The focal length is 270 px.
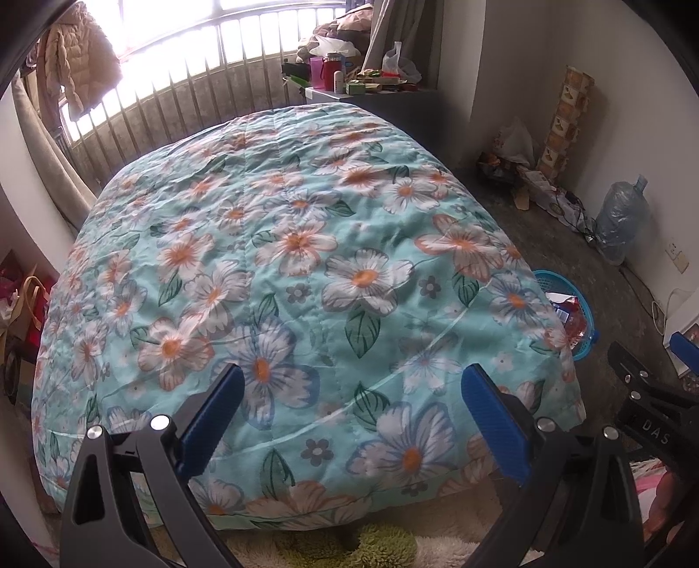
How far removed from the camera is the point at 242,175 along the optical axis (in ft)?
1.007

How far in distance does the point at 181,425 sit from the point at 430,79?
64.42 inches

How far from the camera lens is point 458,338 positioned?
0.599 ft

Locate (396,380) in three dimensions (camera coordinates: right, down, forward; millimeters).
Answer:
(30, 56, 168)

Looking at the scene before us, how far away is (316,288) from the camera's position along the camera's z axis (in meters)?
0.201

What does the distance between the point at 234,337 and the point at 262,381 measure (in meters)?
0.039

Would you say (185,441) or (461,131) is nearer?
(185,441)

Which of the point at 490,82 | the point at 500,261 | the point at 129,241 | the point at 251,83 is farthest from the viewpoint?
the point at 251,83

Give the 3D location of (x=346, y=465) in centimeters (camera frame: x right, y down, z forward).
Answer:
(-0.3, 10.3, 13.8)

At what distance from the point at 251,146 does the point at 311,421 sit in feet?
1.246

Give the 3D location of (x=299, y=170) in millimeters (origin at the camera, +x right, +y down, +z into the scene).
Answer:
(-64, -154, 304)

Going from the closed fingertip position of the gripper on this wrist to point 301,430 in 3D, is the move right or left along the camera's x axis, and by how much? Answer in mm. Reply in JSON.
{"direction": "left", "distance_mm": 30}

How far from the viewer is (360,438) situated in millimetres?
147

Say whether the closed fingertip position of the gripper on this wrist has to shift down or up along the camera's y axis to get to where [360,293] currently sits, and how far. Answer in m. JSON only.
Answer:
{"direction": "up", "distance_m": 0.035}

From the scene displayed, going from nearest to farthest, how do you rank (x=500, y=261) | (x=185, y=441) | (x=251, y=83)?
(x=185, y=441), (x=500, y=261), (x=251, y=83)

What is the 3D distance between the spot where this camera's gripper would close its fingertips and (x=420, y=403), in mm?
63

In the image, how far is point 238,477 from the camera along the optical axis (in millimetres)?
129

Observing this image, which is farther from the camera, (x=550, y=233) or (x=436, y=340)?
(x=550, y=233)

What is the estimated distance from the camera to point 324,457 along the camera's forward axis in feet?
0.460

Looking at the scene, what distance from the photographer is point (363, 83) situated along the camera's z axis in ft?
2.868

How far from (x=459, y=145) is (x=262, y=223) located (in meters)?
1.317

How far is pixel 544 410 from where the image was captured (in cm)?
15.3

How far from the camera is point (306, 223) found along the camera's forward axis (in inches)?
9.54

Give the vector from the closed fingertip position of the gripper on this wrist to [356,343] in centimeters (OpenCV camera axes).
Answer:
(0.4, -0.2, 4.9)

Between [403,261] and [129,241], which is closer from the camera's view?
[403,261]

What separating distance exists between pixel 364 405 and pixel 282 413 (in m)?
0.052

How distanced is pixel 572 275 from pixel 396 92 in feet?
3.503
